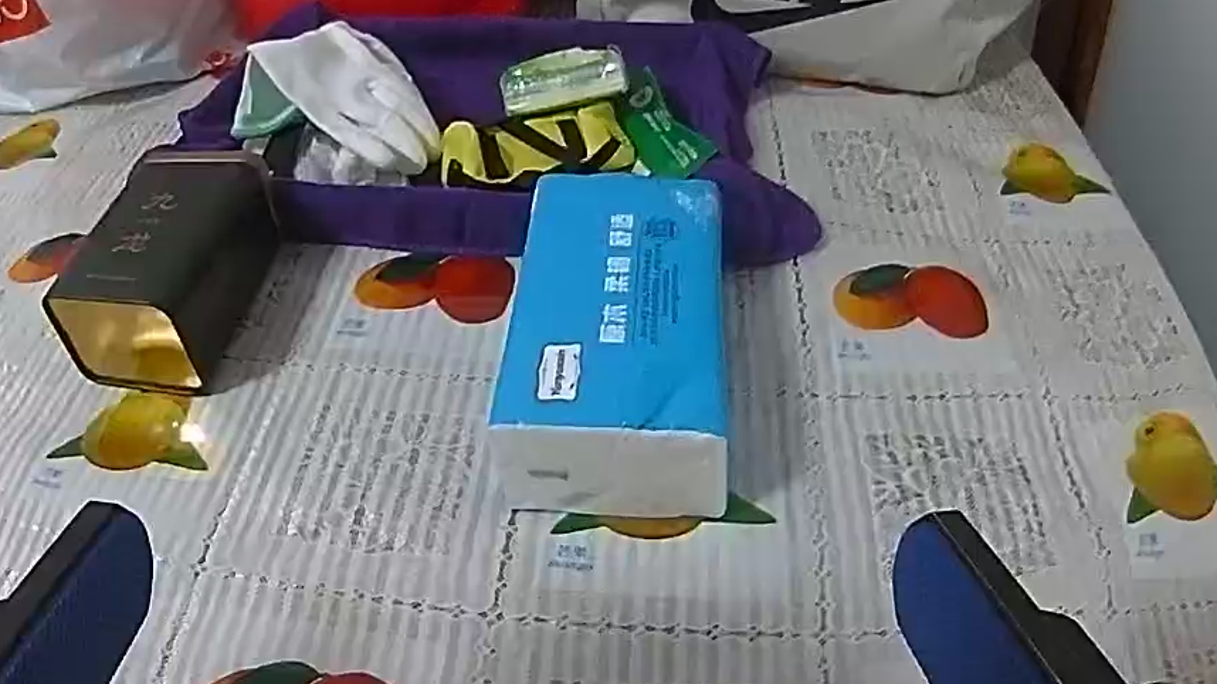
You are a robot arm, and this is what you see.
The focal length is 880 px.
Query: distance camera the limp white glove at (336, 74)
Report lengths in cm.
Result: 51.5 centimetres
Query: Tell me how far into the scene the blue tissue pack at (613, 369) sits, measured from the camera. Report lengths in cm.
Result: 31.9 centimetres
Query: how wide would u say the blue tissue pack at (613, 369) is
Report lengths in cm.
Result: 8.4 centimetres
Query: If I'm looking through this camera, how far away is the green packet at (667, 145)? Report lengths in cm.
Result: 49.1 centimetres
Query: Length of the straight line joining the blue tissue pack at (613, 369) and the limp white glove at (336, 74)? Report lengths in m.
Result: 0.289 metres
